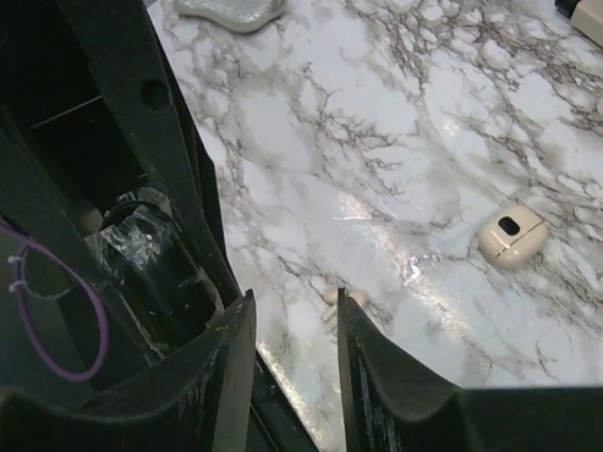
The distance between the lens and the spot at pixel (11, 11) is 0.13 meters.
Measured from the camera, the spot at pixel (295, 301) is 0.45 meters away.
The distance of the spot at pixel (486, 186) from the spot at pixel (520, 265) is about 0.08 meters.
